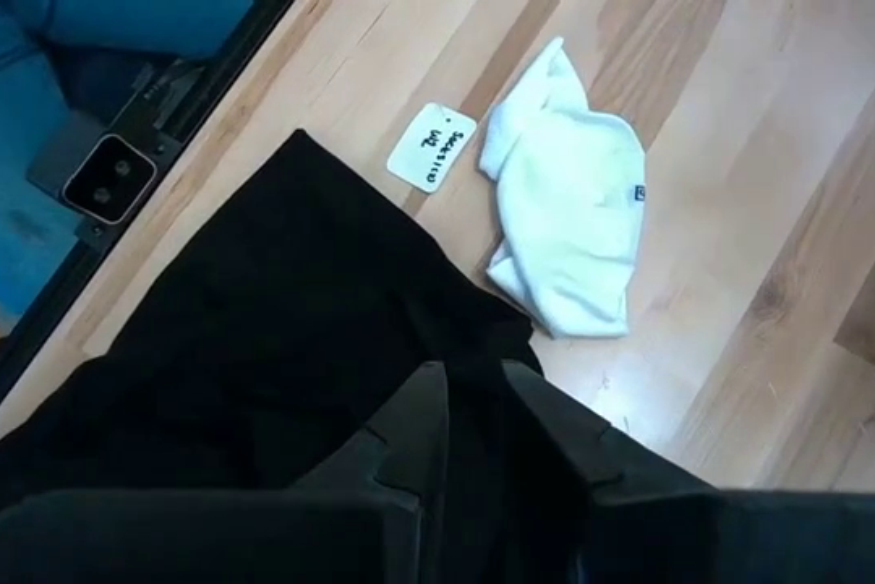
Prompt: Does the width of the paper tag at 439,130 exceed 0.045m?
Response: No.

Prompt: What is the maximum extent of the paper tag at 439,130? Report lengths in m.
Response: Roughly 0.050m.

